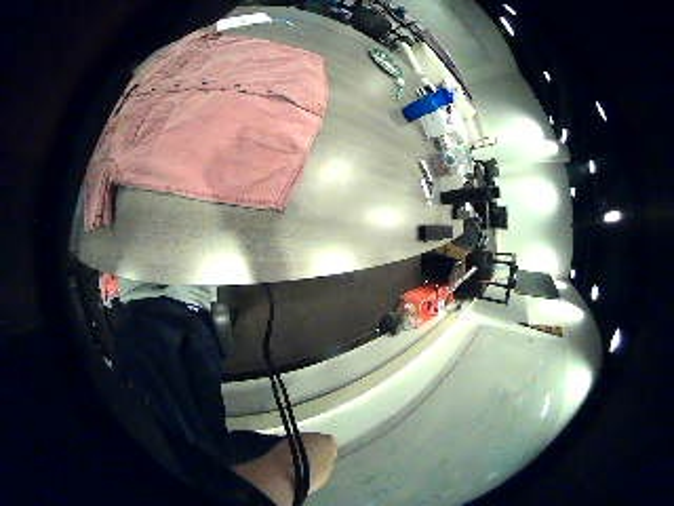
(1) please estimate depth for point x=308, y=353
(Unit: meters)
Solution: Looks like 1.28 metres.
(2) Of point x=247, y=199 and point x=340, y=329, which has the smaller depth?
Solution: Point x=247, y=199, I think.
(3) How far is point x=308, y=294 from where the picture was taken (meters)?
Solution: Around 1.31 metres.
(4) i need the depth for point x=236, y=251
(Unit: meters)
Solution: About 0.31 metres from the camera.
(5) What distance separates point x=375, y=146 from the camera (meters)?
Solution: Approximately 0.48 metres.
